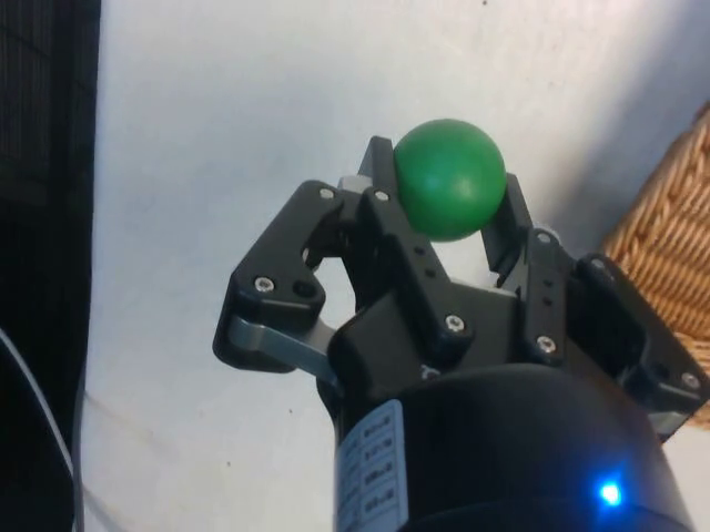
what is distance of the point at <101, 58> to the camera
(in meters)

Roughly 0.369 m.

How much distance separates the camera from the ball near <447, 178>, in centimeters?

Roughly 20.9 cm.

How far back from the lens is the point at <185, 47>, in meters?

It's about 0.361 m away.

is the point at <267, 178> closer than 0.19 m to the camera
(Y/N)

N

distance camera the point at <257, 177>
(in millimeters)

Maybe 404 mm.

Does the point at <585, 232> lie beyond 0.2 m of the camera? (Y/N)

Y

